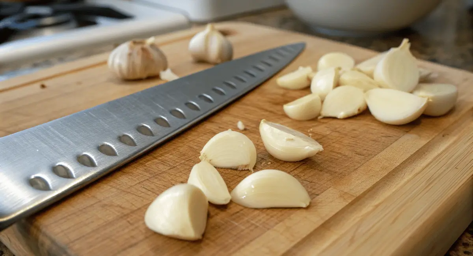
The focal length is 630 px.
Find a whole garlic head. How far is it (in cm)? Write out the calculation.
Position in the image: (137, 60)
Edge pixels: (107, 62), (165, 57)
Span in the image = √((165 − 107)² + (62 − 57)²) = 58 px
Physical span ≈ 4.5 cm
Depth = focal length × physical span / span in the image = 630 × 4.5 / 58 = 48.9 cm
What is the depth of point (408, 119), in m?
0.402
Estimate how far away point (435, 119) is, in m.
0.417
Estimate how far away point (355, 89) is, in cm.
43.2
